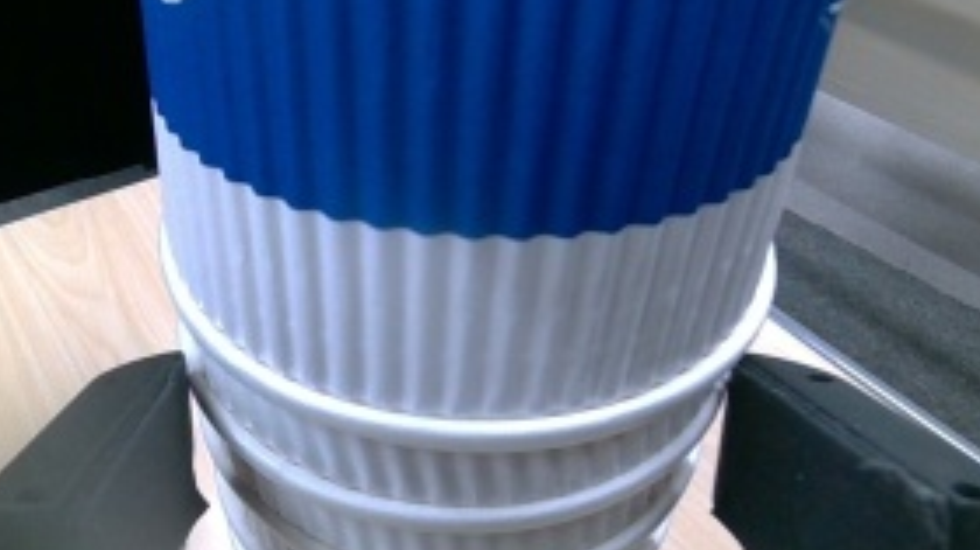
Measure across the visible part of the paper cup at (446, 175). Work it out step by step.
Physical span ≈ 5.4 cm
Edges: (162, 175), (789, 175)
Span in the image = 789 - 162 = 627 px
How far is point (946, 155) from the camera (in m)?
1.42
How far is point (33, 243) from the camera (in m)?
0.52
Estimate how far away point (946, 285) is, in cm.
145.7
